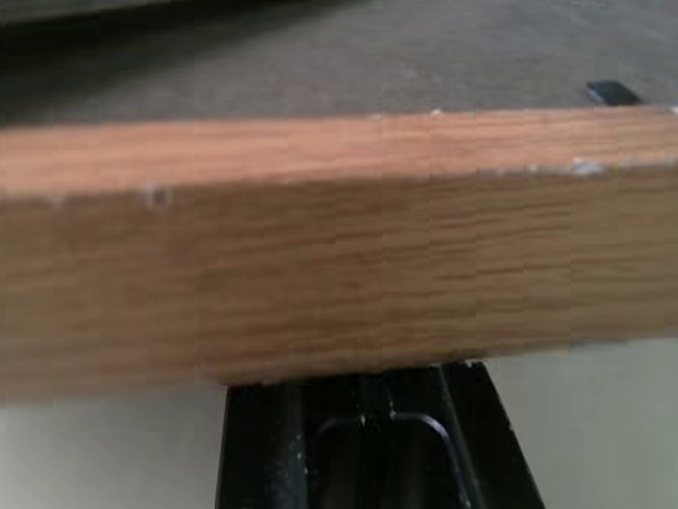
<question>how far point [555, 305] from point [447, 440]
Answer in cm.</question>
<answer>1.9</answer>
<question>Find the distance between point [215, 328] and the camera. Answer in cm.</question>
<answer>6.0</answer>
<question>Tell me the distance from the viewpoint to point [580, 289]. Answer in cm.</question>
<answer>6.4</answer>
